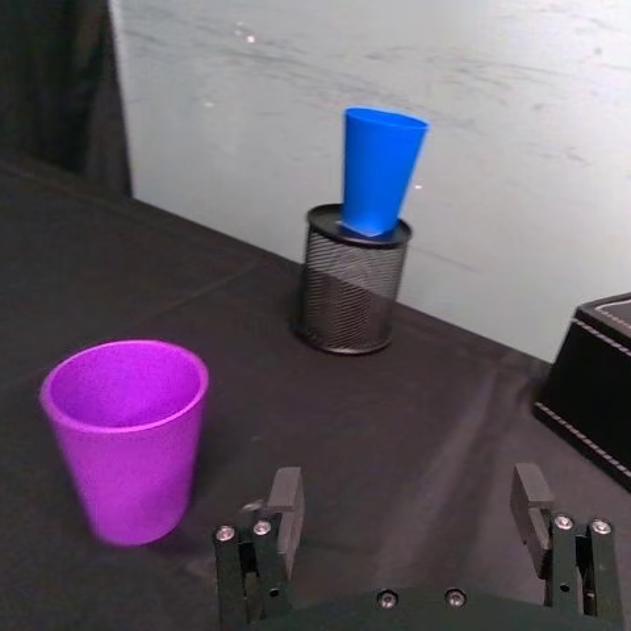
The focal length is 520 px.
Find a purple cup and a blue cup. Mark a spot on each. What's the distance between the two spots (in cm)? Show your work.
Purple cup: at (124, 401), depth ≈ 25.7 cm
Blue cup: at (384, 141), depth ≈ 36.2 cm
Offset across the image ≈ 21.2 cm
Depth offset = 36.2 - 25.7 = 10.5 cm
Total distance = √(offset across the image² + depth offset²) = √(21.2² + 10.5²) = 23.7 cm
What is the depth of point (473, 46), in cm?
63.6
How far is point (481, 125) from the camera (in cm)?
66.5
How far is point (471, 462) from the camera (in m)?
0.33
